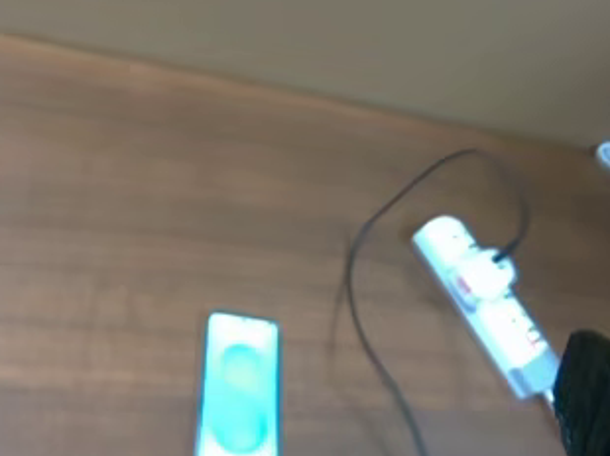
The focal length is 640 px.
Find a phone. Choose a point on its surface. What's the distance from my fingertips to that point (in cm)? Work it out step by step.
Where the fingertips would meet: at (250, 363), depth ≈ 9.5 cm
Phone: at (241, 409), depth ≈ 55.5 cm
Ahead = object depth - fingertip depth = 55.5 - 9.5 = 46.0 cm
Right of the fingertips ≈ -1.3 cm
Down from the fingertips ≈ 20.4 cm
Straight-line distance = √(ahead² + right² + down²) = √(46.0² + (-1.3)² + 20.4²) = 50.3 cm
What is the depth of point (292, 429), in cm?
56.4
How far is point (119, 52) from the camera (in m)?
0.767
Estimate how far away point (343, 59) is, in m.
0.797
